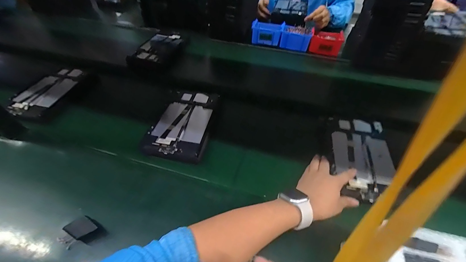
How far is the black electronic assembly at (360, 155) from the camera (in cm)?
50.5
